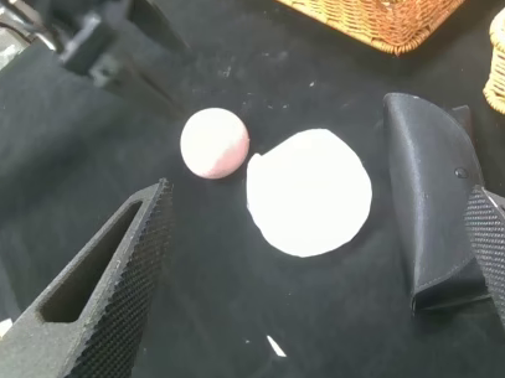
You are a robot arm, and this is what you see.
To grasp the bun, the gripper must open about 66 mm.
By my estimate, the bun is 377 mm from the camera.
